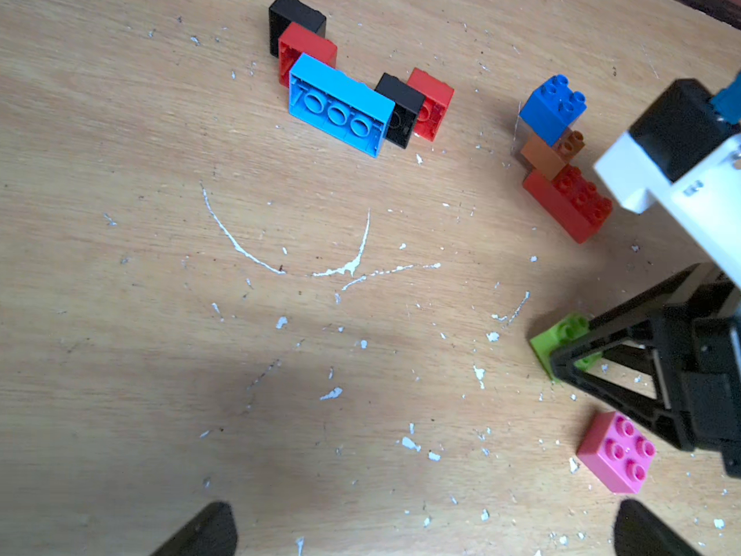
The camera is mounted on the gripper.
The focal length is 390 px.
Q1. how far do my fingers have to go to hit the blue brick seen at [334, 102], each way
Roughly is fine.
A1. From the current fingertip position, the blue brick seen at [334, 102] is reached by moving 5 centimetres left, 8 centimetres up and 21 centimetres forward.

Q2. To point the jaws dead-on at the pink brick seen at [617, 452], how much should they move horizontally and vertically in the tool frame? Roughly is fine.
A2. The alignment correction needed for the pink brick seen at [617, 452] in the gripper's frame is 12 centimetres right and 9 centimetres down.

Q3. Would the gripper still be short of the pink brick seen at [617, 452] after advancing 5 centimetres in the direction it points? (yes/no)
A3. Yes

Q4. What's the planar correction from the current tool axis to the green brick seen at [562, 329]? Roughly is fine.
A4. Aligning the claw with the green brick seen at [562, 329] in the gripper frame takes 9 centimetres right and 4 centimetres down.

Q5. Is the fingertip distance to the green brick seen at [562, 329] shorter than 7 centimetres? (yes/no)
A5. No

